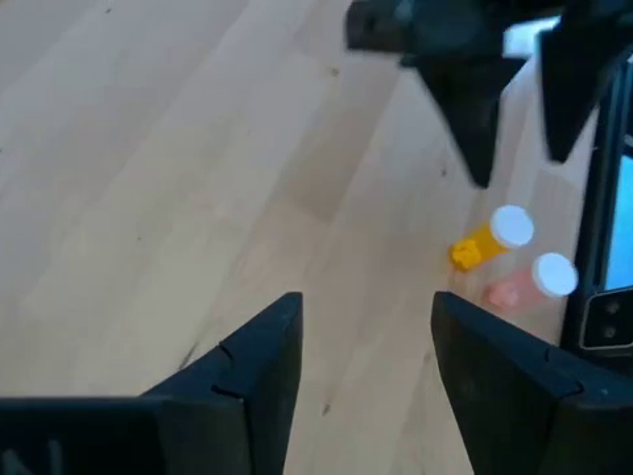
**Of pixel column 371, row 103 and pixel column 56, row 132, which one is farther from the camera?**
Probably pixel column 371, row 103.

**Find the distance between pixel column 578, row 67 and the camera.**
Close to 0.233 metres.

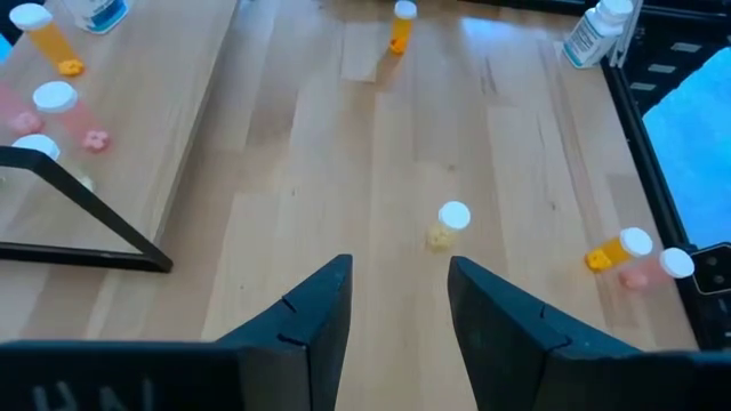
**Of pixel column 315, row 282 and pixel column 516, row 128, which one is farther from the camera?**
Probably pixel column 516, row 128.

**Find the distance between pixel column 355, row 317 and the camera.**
Close to 0.338 metres.

